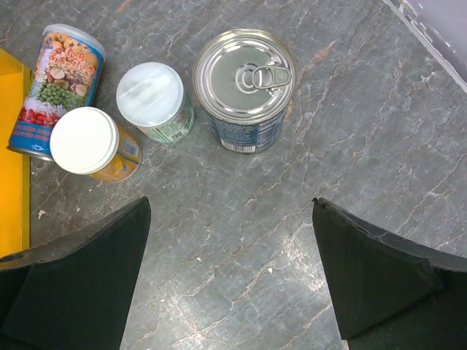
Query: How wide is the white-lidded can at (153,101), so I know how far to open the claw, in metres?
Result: 0.063 metres
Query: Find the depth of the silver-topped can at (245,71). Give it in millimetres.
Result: 235 millimetres
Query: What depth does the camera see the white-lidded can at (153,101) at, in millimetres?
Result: 277 millimetres
